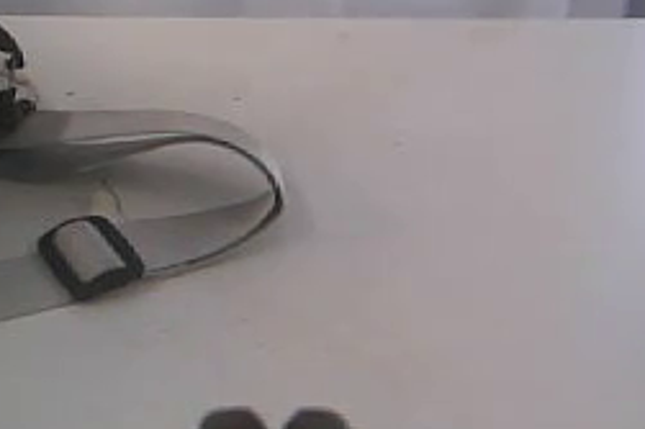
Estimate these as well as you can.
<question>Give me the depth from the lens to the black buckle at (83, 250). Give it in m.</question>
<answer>It's roughly 0.505 m from the lens.</answer>
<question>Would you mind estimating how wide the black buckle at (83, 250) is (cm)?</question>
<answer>I'd estimate 3.2 cm.</answer>
